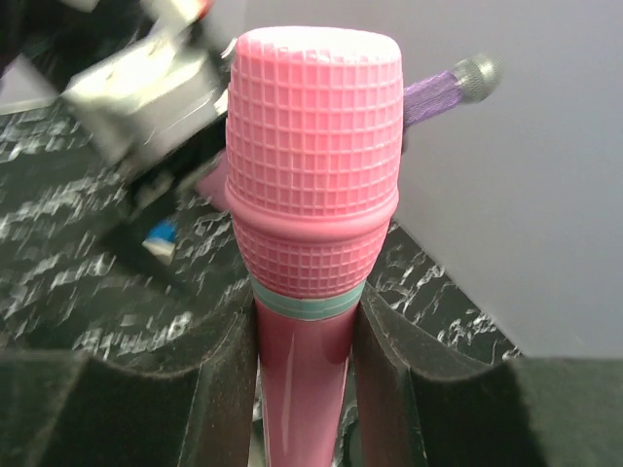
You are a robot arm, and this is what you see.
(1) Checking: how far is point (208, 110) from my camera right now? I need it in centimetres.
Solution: About 16.8 centimetres
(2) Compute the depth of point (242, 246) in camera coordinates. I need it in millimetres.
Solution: About 101 millimetres
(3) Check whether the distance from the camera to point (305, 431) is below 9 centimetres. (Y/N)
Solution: N
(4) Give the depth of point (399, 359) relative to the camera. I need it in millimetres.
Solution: About 73 millimetres
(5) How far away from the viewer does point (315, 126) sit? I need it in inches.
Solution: About 3.0 inches
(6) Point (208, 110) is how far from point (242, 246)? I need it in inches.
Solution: About 3.7 inches
